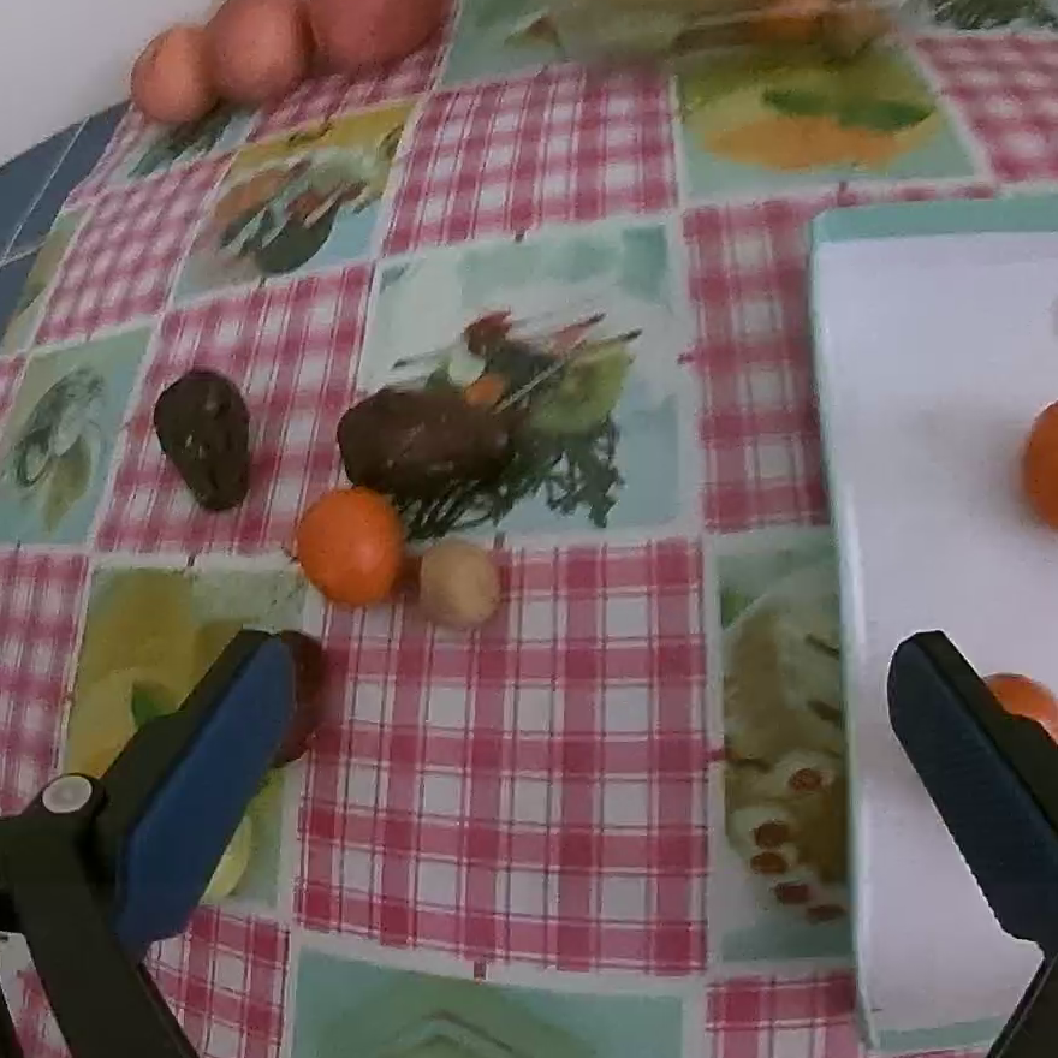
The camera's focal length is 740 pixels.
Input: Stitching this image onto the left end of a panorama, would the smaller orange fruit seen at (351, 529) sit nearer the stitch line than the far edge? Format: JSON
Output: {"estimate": "no"}
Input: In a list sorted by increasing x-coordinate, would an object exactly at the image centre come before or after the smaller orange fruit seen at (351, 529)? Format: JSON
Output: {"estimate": "after"}
